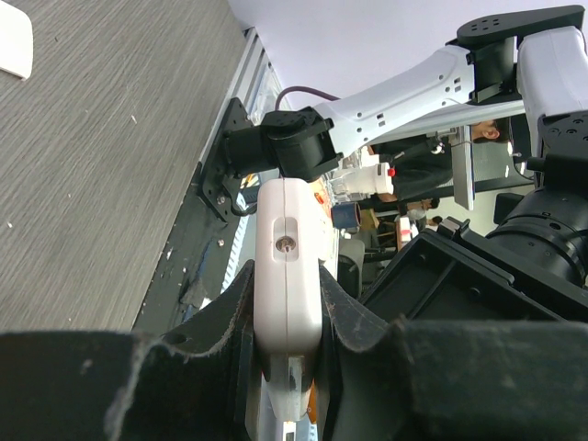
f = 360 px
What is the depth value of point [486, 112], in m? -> About 0.714 metres from the camera.
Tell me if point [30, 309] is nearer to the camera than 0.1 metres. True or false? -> false
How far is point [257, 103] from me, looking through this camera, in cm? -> Maybe 63.6 centimetres.
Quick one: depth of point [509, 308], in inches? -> Estimated at 6.6 inches.
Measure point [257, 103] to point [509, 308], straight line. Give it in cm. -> Around 55.7 centimetres.
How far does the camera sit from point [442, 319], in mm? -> Depth: 174 millimetres.
